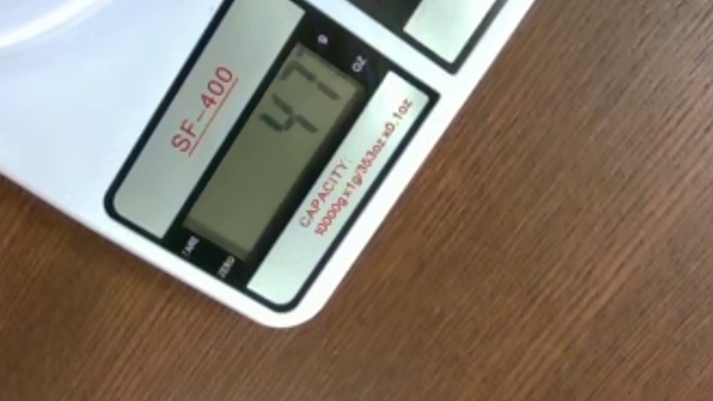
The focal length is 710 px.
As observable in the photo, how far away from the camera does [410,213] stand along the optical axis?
19.7 centimetres

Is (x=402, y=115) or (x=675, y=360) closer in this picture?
(x=402, y=115)

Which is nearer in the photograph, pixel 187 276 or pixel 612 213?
pixel 187 276

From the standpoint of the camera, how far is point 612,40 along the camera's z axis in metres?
0.19

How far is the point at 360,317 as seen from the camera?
20.0cm

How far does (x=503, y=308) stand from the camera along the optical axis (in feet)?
0.67

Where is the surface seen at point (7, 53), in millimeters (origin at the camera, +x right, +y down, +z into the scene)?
(-79, -34, 153)

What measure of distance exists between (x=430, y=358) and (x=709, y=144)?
0.316 feet

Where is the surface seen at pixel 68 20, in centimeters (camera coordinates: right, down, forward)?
(-6.4, -4.0, 15.2)

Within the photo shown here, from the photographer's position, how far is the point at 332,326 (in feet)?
0.66

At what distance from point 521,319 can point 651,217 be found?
4.5 centimetres

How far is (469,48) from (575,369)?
0.10 m

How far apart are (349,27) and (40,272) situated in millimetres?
108

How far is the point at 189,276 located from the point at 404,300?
0.06m

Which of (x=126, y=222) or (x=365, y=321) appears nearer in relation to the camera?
(x=126, y=222)

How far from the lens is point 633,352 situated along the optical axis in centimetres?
21.1

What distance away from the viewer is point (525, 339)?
0.678 ft

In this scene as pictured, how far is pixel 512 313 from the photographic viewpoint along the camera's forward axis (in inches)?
8.06

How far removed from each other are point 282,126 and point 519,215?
7.2cm

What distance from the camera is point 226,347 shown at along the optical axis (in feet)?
0.65

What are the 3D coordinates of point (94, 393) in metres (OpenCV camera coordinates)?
(-0.076, 0.056, 0.197)
